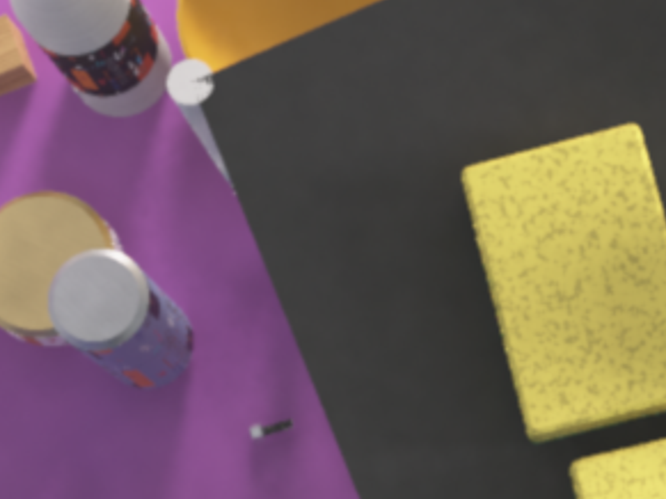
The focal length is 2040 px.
Input: I want to know how far the spot at x=5, y=168 is from the camera. In cm, please.
Output: 120 cm.
Input: What depth would a depth sensor at the camera report for the can at x=120, y=319? In cm, please.
Output: The depth is 103 cm.
Input: I need to know: is the spot at x=452, y=220 over 60 cm from the camera?
Output: Yes.
Input: Distance of the spot at x=621, y=44 from the lens? In cm, please.
Output: Somewhere near 83 cm.
Input: How far is the spot at x=133, y=40 from me, looking through this camera? In cm, please.
Output: That's 111 cm.
Input: Say the depth of the spot at x=241, y=35. In cm, please.
Output: The spot at x=241, y=35 sits about 119 cm away.
Input: Camera distance of the spot at x=257, y=303? In cm, please.
Output: 116 cm from the camera.
